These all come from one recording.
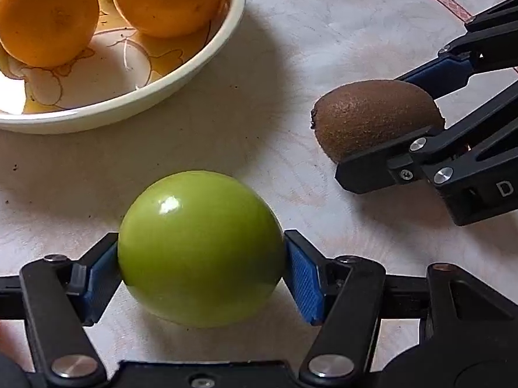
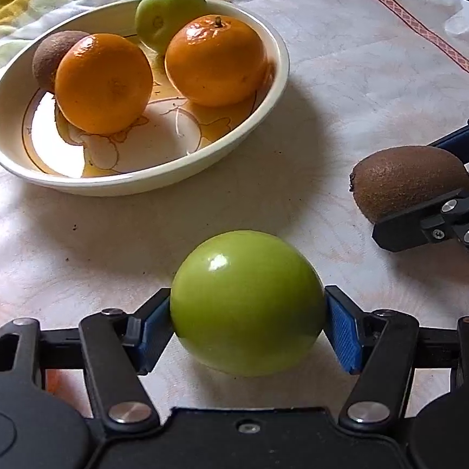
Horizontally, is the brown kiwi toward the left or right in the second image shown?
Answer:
right
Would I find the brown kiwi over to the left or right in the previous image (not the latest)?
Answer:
right
